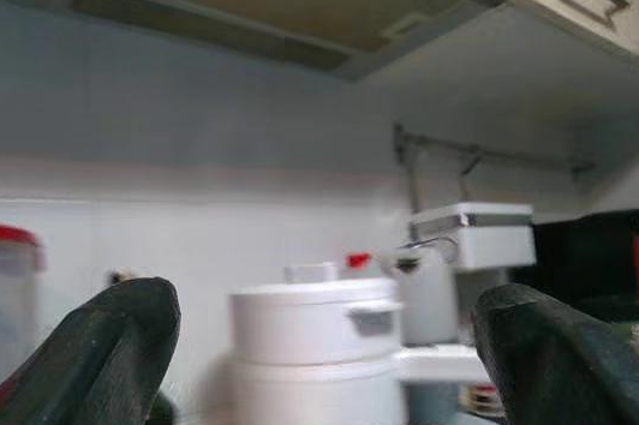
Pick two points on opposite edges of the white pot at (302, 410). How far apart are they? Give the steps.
Real span ≈ 17.6 cm
Edges: (236, 413), (403, 407)
Span in the image = sqrt((403 - 236)^2 + (413 - 407)^2) = 167 px
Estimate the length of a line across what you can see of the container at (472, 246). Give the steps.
Real span ≈ 11.9 cm
Edges: (472, 203), (472, 270)
Span in the image = 270 - 203 = 67 px
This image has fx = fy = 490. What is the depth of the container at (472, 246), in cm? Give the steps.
Depth = focal length * real span / span in the image = 490 * 11.9 / 67 = 87.0 cm
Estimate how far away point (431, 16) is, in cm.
70.0
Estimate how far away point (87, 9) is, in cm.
60.0
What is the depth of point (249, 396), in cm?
50.2
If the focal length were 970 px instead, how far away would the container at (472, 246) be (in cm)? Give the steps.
Depth = focal length * real span / span in the image = 970 * 11.9 / 67 = 172.3 cm
